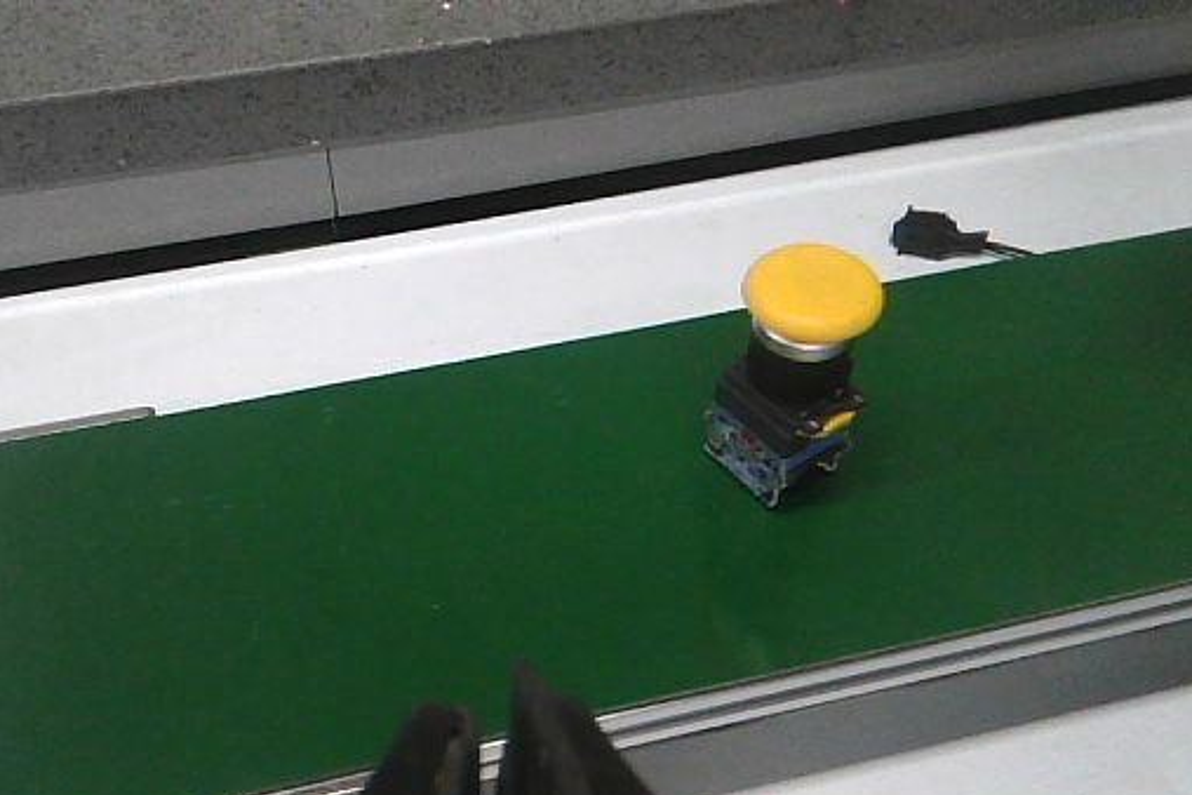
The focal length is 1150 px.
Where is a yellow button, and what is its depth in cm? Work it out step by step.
Pixel: (812, 292)
Endpoints: (744, 294), (882, 294)
Size in pixels = 882 - 744 = 138 px
Actual size ≈ 3.6 cm
Depth = focal length * actual size / size in pixels = 1150 * 3.6 / 138 = 30.0 cm
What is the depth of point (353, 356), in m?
0.516
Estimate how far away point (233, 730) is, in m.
0.321
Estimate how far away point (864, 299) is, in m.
0.309
